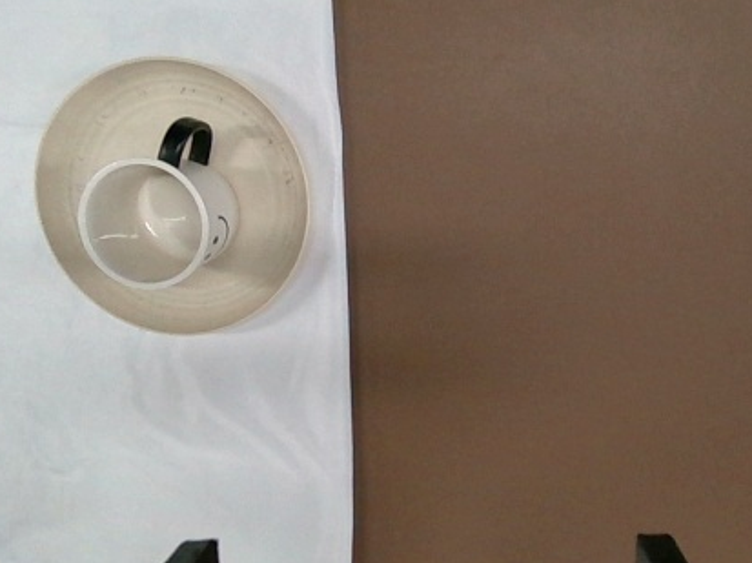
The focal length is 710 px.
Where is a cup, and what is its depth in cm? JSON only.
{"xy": [157, 217], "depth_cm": 59.4}
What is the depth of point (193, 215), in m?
0.592
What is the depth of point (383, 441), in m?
0.646
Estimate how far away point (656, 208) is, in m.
0.598
